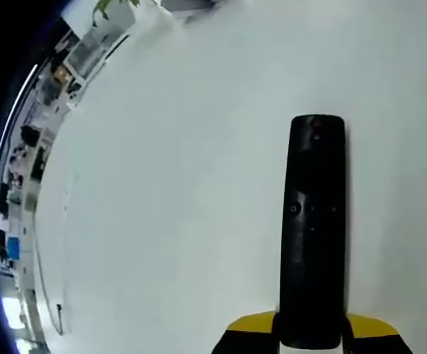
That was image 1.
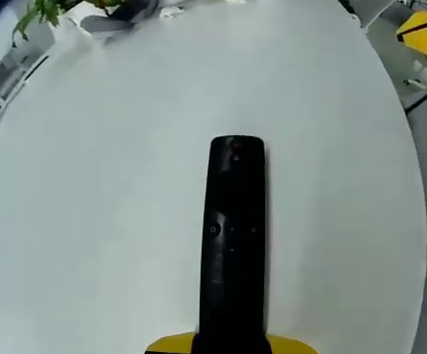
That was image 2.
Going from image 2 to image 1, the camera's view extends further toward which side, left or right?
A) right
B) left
B)
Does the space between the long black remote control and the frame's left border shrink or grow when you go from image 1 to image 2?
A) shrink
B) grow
A)
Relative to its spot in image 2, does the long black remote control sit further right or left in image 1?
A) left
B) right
B)
